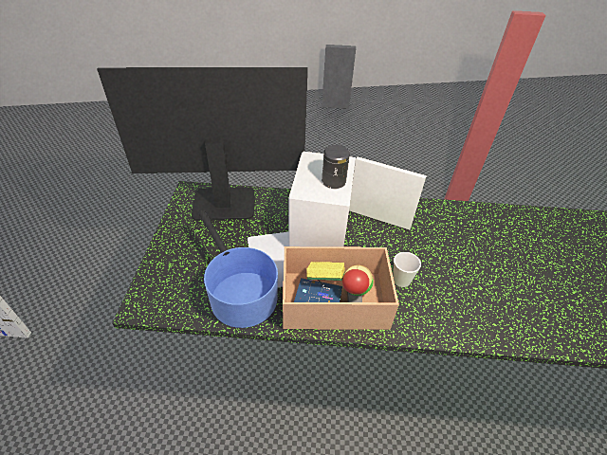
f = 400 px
Input: What's the distance from my viewpoint to the can seen at x=335, y=166?
[A] 199 cm [B] 114 cm [C] 65 cm [D] 350 cm
Output: B
Input: Estimate how far the cup seen at x=406, y=264 lies from the can seen at x=335, y=166 in the physical scene.
[A] 18 cm [B] 38 cm [C] 81 cm
Output: B
Input: How far away from the viewer does the surface at x=236, y=176 sit?
[A] 135 cm [B] 602 cm [C] 285 cm [D] 1274 cm
Output: C
Input: How far away from the viewer does the pot seen at x=240, y=282 sit?
[A] 123 cm [B] 185 cm
Output: A
